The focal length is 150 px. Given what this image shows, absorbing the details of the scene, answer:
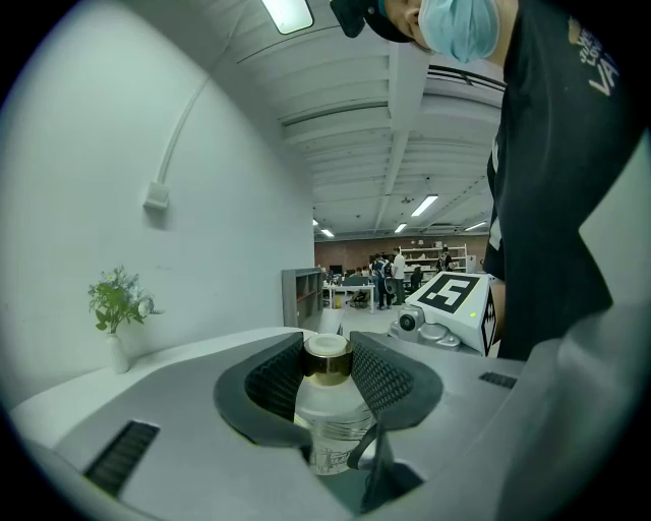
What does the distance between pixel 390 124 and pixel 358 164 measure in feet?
3.62

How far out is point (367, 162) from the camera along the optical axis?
7.341 feet

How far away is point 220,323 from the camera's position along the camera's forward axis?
27.53 inches

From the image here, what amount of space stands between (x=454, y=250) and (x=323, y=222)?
15.948 feet

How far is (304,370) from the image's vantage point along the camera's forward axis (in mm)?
100

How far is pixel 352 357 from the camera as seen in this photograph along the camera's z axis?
10.0 cm

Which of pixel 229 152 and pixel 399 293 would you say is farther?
pixel 399 293

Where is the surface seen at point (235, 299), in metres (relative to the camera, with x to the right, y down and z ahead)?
(-0.549, 0.245, 0.833)

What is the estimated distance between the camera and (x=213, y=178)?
0.67m

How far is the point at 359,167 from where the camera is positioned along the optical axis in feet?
7.80

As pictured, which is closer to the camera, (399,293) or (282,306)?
(282,306)

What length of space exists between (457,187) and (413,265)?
276.1 cm

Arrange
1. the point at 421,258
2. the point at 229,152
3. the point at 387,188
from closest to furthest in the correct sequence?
the point at 229,152 → the point at 387,188 → the point at 421,258

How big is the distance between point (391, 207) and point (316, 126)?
10.850 feet

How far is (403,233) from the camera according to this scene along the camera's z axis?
15.884ft

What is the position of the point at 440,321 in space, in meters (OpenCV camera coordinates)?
(0.108, 0.059, 0.120)

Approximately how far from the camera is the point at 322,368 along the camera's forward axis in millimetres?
95
